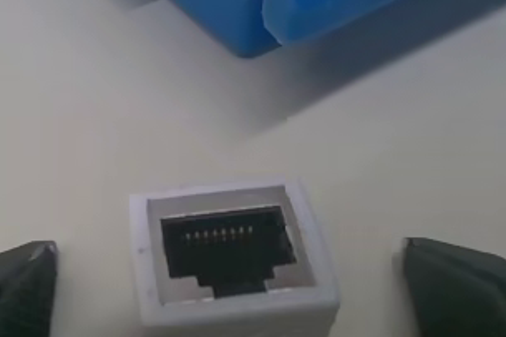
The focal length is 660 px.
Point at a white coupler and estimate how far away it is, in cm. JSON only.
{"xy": [233, 301], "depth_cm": 7.6}
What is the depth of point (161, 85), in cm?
13.6
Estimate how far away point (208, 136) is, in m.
0.126
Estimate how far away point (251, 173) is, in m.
0.120
